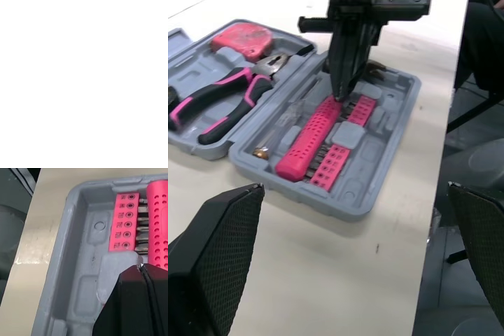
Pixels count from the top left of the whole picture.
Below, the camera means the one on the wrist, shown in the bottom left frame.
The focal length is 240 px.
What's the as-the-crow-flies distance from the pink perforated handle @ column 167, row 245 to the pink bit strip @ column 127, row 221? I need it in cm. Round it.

3 cm.

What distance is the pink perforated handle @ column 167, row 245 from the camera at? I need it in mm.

137 mm.

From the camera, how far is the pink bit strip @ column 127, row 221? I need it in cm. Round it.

16 cm.

